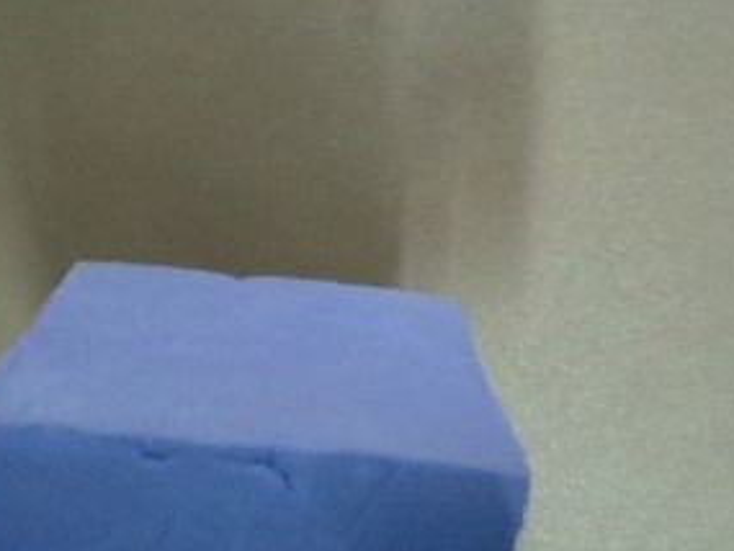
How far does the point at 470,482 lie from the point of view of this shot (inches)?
4.2 inches
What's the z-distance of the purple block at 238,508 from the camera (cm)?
10.5 centimeters
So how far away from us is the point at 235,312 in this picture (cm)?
13.9 centimeters
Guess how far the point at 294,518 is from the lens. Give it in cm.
10.6 centimeters
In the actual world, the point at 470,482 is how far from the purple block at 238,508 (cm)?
2.4 centimeters
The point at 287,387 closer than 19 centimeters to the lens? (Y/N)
Y
